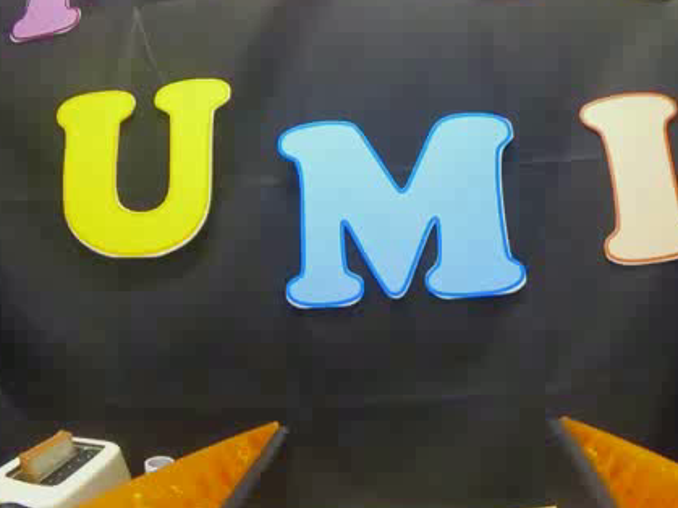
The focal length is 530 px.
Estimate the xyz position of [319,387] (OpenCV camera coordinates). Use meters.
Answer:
(-0.032, 0.213, 0.720)

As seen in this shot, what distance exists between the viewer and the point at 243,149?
28.22 inches

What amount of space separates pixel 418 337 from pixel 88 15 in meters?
0.787

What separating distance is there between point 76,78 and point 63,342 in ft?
1.544

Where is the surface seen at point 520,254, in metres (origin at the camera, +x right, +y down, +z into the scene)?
(0.243, 0.003, 0.686)

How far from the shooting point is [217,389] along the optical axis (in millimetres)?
734

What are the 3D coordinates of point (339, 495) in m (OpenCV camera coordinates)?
(-0.015, 0.415, 0.720)

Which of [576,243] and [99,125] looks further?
[99,125]

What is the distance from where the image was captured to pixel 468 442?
2.299 feet

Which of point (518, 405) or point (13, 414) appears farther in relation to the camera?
point (13, 414)

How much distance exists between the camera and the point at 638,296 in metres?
0.669

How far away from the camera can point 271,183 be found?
71.4cm

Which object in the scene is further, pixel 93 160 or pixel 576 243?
pixel 93 160

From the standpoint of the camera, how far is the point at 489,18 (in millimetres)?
678

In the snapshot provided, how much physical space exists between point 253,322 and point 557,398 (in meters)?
0.445

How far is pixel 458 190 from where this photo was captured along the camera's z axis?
0.690 m

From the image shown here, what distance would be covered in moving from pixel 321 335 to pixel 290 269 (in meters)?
0.111

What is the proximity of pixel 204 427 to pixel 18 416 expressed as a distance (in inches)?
14.77

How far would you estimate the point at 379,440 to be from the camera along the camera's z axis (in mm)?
714

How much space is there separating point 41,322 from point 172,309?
25.0 cm

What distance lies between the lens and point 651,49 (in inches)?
25.57
